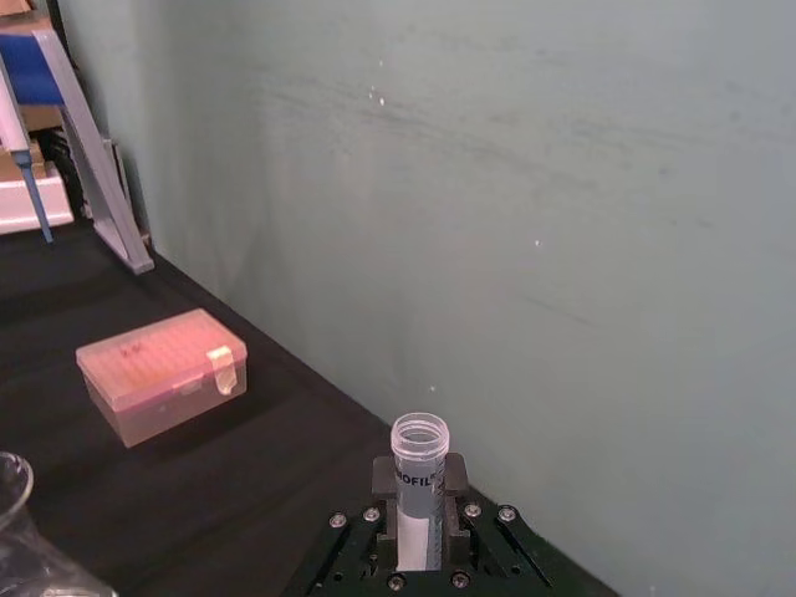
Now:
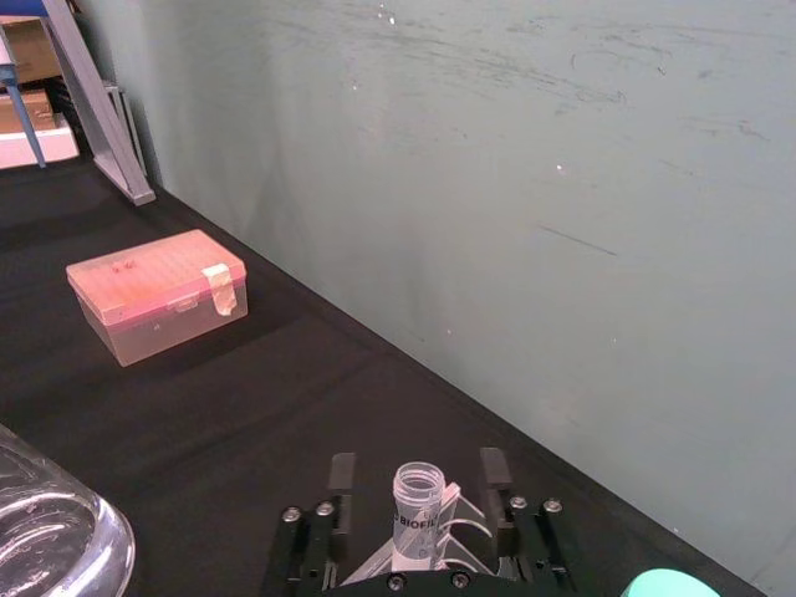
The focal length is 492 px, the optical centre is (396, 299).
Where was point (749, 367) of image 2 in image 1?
[715, 433]
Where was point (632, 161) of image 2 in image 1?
[603, 241]
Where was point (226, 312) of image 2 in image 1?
[227, 391]
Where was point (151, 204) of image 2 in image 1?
[149, 273]
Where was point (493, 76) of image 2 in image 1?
[475, 158]
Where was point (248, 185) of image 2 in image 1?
[237, 240]
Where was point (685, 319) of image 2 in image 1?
[656, 386]
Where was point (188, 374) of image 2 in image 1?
[191, 455]
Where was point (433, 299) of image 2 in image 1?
[418, 357]
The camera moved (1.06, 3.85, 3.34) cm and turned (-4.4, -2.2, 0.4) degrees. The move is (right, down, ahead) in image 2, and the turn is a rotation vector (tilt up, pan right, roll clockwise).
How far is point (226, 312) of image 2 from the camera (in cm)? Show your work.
In image 1: (227, 391)
Lens distortion: small
Corrected for the turn = (227, 391) rotated by (4.4, 2.2, -0.4) degrees = (250, 353)
Parallax in y = 353 − 312 = 41 px
Pixels from centre = 353 − 299 = 54 px
Depth = (focal length × move down − pixels from centre × move ahead) / parallax = (492 × 3.85 − 54 × 3.34) / 41 = (1894.2 − 180.36) / 41 = 1713.84 / 41 = 41.8 cm
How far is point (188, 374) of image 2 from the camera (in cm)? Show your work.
In image 1: (191, 455)
Lens distortion: small
Corrected for the turn = (191, 455) rotated by (4.4, 2.2, -0.4) degrees = (218, 414)
Parallax in y = 414 − 374 = 40 px
Pixels from centre = 414 − 299 = 115 px
Depth = (focal length × move down − pixels from centre × move ahead) / parallax = (492 × 3.85 − 115 × 3.34) / 40 = (1894.2 − 384.1) / 40 = 1510.1 / 40 = 37.8 cm
